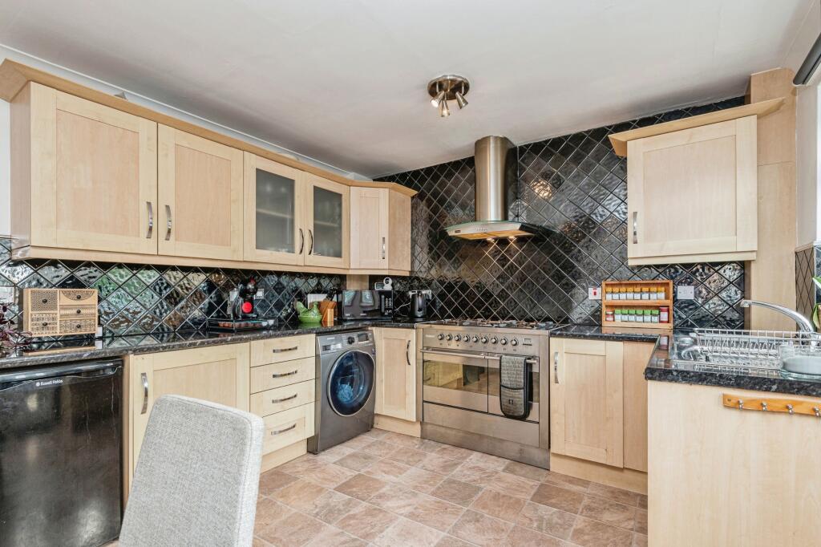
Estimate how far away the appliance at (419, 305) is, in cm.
325.6
